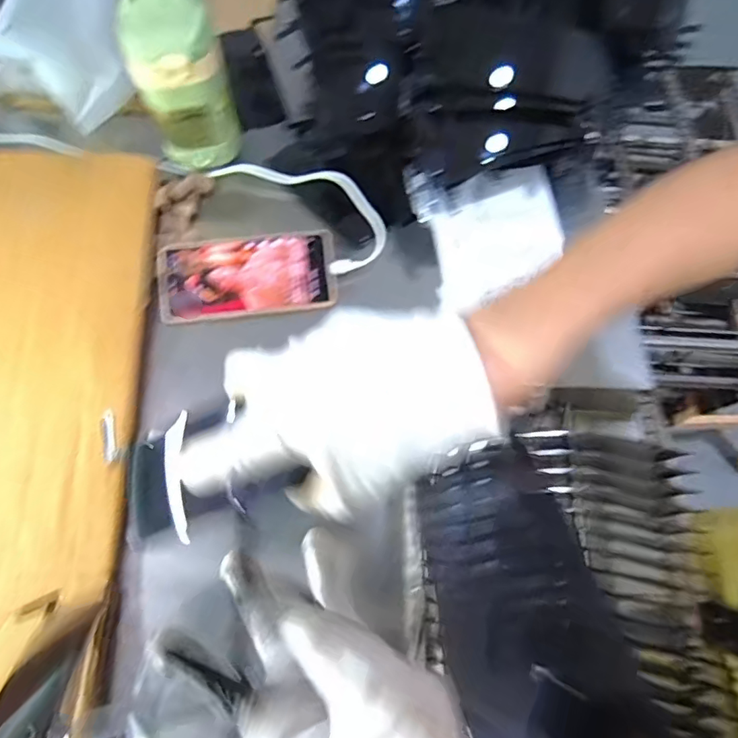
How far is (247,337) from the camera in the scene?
53.4 centimetres

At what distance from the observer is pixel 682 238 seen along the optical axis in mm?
269

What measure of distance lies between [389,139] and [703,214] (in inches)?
12.57

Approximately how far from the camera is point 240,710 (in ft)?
0.685

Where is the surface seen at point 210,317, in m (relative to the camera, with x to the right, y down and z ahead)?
(-0.150, -0.049, 0.492)

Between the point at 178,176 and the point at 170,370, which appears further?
the point at 178,176

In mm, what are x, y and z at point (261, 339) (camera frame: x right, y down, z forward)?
(-111, -30, 537)

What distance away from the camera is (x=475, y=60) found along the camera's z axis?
1.708 feet

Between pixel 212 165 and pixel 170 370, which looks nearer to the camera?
pixel 170 370

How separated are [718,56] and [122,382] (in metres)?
2.317

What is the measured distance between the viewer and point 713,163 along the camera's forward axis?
283 millimetres

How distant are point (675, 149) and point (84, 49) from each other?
71.7 cm

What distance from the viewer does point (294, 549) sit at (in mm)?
266

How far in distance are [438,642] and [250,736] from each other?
0.104m

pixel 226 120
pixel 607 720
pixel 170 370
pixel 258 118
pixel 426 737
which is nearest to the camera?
pixel 426 737

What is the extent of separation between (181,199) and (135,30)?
149 millimetres

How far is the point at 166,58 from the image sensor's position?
433 mm

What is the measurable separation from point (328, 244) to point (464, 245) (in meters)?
0.148

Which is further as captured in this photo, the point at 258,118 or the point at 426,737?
the point at 258,118

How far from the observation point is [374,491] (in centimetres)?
25.6

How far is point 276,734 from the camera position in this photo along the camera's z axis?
0.204m

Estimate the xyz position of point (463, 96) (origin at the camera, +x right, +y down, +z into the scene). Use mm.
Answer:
(82, -238, 459)

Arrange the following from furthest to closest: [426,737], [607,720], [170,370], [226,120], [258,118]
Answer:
[258,118] > [226,120] > [170,370] > [607,720] > [426,737]
